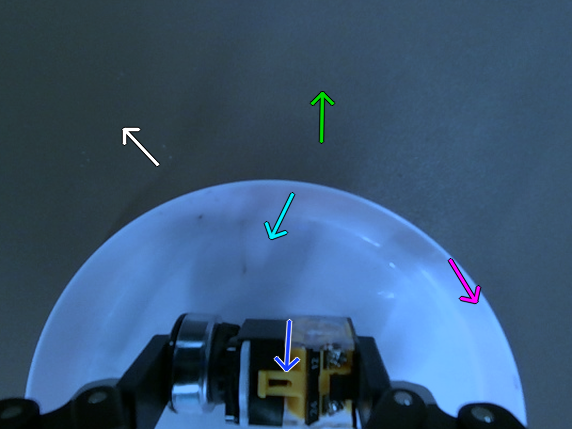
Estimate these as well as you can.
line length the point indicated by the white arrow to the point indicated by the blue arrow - 11.9 cm.
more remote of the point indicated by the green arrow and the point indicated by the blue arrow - The point indicated by the green arrow.
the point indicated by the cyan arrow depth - 16.4 cm.
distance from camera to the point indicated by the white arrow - 17.7 cm.
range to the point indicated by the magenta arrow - 15.1 cm.
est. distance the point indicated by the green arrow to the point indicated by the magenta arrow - 10.1 cm.
